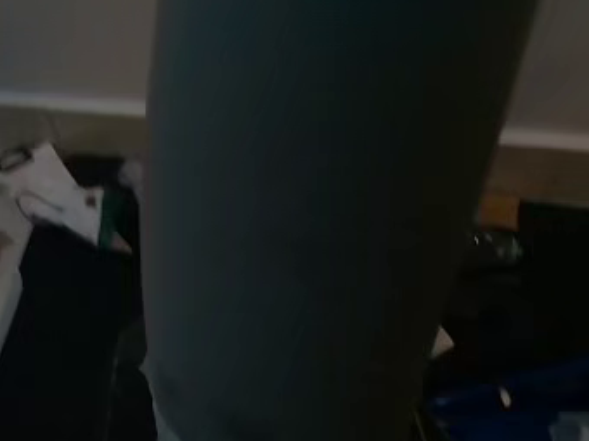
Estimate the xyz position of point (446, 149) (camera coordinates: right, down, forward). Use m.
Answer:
(0.015, -0.007, 0.073)

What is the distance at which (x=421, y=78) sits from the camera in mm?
68

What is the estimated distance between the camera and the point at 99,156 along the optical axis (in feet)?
2.667

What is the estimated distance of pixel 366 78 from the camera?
67 mm

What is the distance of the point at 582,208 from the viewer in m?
0.785

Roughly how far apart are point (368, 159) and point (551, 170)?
2.384 ft

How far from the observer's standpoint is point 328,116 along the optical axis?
6.8 cm

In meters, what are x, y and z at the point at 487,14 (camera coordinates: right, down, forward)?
(0.017, -0.019, 0.067)

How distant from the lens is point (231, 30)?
69 millimetres

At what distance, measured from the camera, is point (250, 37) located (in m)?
0.068

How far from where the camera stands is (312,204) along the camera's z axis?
0.237ft

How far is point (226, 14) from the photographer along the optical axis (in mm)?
69

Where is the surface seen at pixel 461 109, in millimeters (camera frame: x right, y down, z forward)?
(16, -11, 71)
